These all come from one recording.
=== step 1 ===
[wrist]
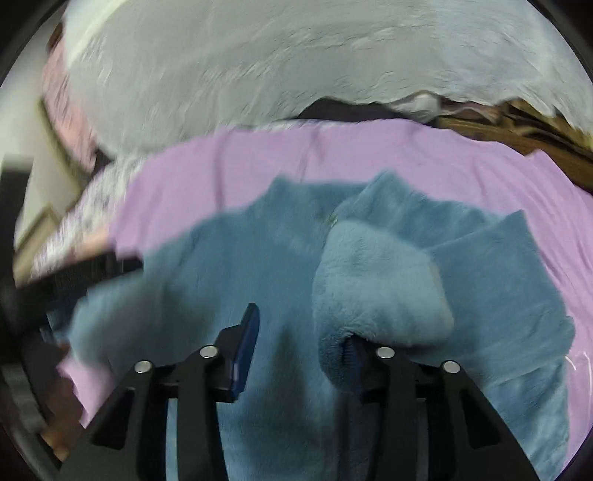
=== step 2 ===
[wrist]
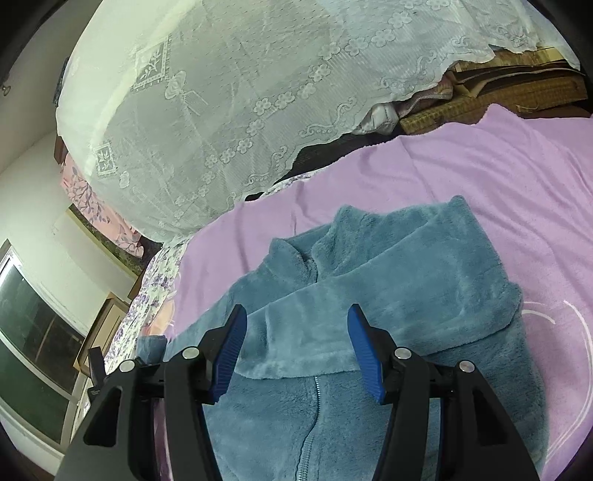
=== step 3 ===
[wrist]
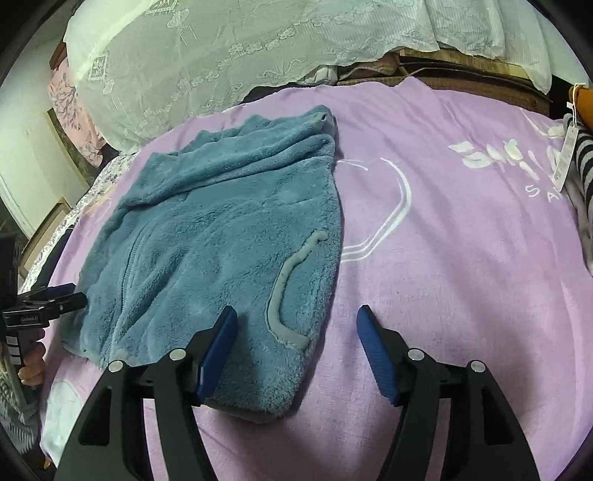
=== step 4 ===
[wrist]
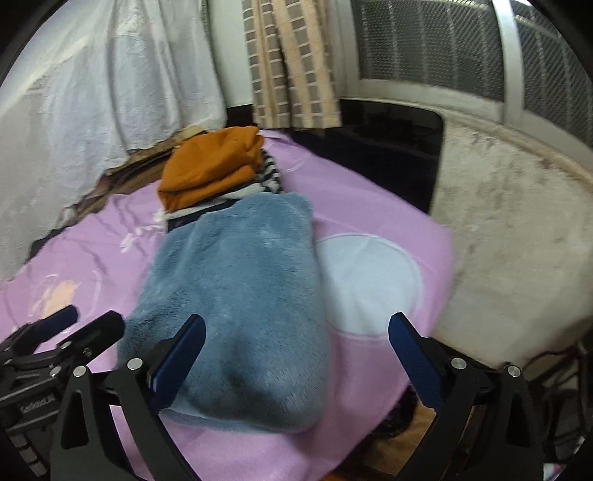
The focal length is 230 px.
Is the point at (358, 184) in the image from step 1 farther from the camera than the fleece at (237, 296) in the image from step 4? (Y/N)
Y.
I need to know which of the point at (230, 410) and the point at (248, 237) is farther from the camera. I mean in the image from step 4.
The point at (248, 237).
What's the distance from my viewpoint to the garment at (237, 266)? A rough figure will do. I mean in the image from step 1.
187mm.
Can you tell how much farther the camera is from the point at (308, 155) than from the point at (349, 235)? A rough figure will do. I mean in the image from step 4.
232mm.
